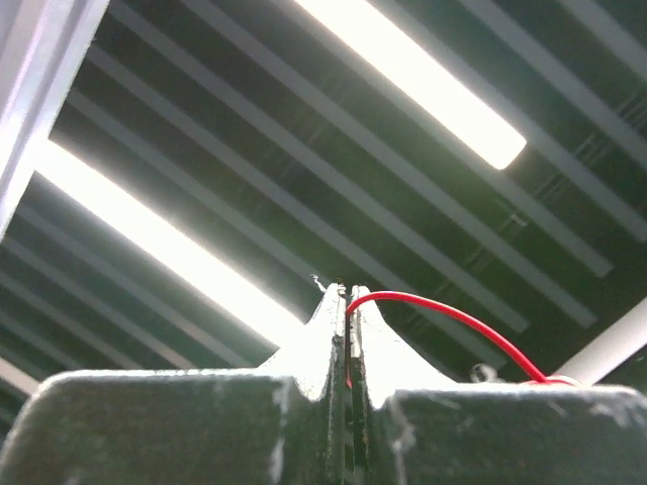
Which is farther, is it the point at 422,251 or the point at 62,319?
the point at 62,319

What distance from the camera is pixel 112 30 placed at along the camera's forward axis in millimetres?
1446

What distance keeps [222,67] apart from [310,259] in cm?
68.5

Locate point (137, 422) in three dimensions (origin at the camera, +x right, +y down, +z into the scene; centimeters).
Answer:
(-1.4, 1.4, 3.4)

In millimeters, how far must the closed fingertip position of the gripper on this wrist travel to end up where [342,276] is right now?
1389

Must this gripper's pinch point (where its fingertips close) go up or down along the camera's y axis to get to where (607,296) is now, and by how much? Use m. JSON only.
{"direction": "down", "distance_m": 0.151}

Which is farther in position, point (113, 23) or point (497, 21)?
point (113, 23)

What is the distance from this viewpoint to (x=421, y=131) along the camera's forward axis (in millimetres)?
1315

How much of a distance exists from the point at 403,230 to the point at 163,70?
945 mm

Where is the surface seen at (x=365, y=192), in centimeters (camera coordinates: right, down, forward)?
(13.8, -16.3, 141.9)

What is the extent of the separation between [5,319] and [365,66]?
74.96 inches

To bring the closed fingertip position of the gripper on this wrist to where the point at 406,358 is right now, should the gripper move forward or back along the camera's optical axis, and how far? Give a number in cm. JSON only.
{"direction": "back", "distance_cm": 6.1}

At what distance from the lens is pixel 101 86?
1.518 meters

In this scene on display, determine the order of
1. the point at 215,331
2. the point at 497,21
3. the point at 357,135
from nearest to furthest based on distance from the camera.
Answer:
the point at 497,21, the point at 357,135, the point at 215,331

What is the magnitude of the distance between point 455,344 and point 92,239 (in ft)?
4.770

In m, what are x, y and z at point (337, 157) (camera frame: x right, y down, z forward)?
(0.045, -0.273, 1.397)

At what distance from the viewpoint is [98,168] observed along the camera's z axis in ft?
5.312

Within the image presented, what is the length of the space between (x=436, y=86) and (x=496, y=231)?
51.1cm

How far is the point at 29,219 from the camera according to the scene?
180.8 centimetres

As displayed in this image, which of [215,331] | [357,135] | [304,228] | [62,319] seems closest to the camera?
[357,135]

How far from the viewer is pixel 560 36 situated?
1150 mm

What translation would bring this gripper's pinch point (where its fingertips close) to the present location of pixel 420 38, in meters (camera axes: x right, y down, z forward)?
(0.266, -0.598, 1.073)

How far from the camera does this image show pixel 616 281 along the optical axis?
51.24 inches

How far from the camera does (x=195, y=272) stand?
163.3 cm

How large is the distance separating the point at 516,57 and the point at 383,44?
386mm

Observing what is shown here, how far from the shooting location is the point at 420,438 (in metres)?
0.032

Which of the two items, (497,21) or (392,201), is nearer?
(497,21)
